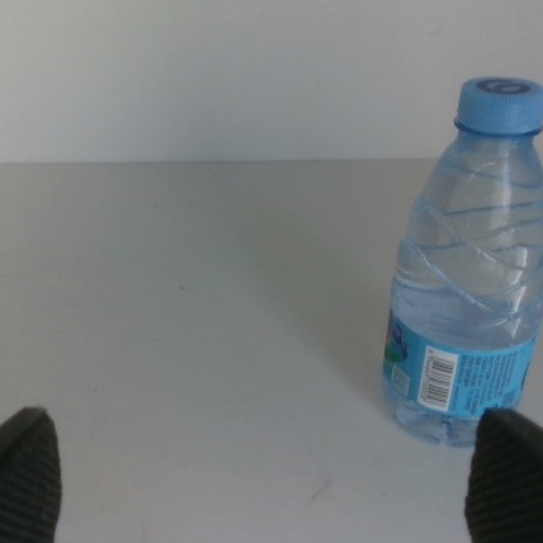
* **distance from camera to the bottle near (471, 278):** 27.2 centimeters.
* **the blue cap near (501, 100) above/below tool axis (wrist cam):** Up by 4.6 centimeters.
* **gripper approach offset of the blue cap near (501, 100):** 15.2 centimeters.
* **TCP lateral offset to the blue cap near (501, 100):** Right by 9.0 centimeters.
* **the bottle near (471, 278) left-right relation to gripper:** Right.
